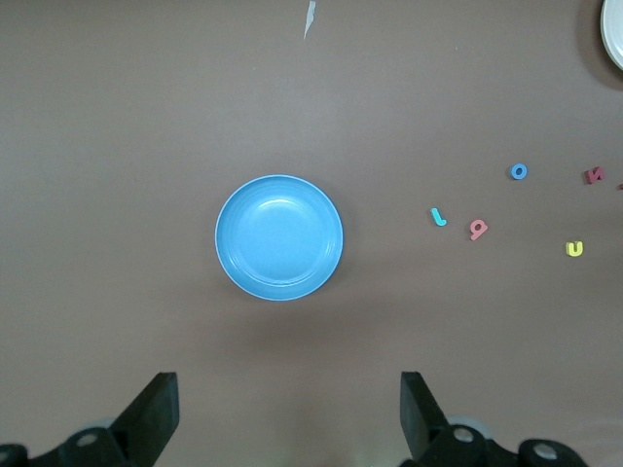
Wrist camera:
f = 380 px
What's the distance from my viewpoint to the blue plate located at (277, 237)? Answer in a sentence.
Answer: Seen from the camera, the blue plate located at (277, 237) lies at a depth of 60.1 centimetres.
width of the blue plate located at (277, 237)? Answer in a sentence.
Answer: The estimated width of the blue plate located at (277, 237) is 19.6 centimetres.
